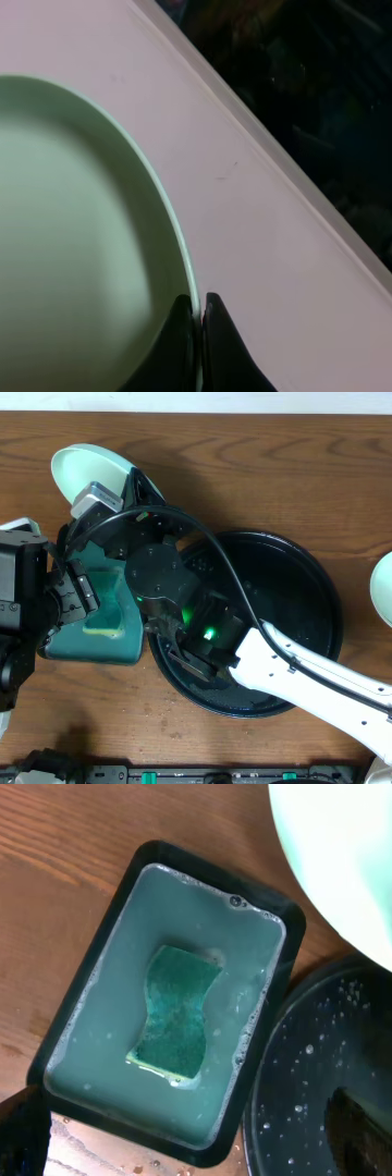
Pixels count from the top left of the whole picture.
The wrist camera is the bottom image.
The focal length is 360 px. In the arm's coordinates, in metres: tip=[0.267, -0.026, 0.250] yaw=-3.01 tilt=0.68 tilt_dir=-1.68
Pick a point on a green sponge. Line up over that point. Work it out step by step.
Green sponge: pixel (178, 1006)
Where the gripper would land: (137, 1067)
Gap right in the picture ≈ 0.036 m
Gap up in the picture ≈ 0.058 m
Picture right, in the arm's axes = (cos(yaw), sin(yaw)) = (cos(-3.01), sin(-3.01)) = (-0.991, -0.131)
Picture up, in the arm's axes = (-sin(yaw), cos(yaw)) = (0.131, -0.991)
Move = gap right · picture right + gap up · picture up = 0.036 · (-0.991, -0.131) + 0.058 · (0.131, -0.991) = (-0.028, -0.062) m
Target = tip + move = (0.267, -0.026) + (-0.028, -0.062) = (0.239, -0.088) m
Distance to move = √((-0.028)² + (-0.062)²) = 0.068 m
Lined up already (within 0.02 m)? 0.068 ≥ 0.02, so no
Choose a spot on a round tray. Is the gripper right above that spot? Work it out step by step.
Round tray: pixel (295, 1078)
Where the gripper would land: (137, 1067)
Gap right in the picture ≈ 0.165 m
Gap up in the picture ≈ -0.011 m
Picture right, in the arm's axes = (cos(yaw), sin(yaw)) = (cos(-3.01), sin(-3.01)) = (-0.991, -0.131)
Picture up, in the arm's axes = (-sin(yaw), cos(yaw)) = (0.131, -0.991)
Move = gap right · picture right + gap up · picture up = 0.165 · (-0.991, -0.131) + (-0.011) · (0.131, -0.991) = (-0.165, -0.011) m
Target = tip + move = (0.267, -0.026) + (-0.165, -0.011) = (0.102, -0.037) m
Distance to move = √((-0.165)² + (-0.011)²) = 0.165 m
Lined up (within 0.02 m)? 0.165 ≥ 0.02, so no
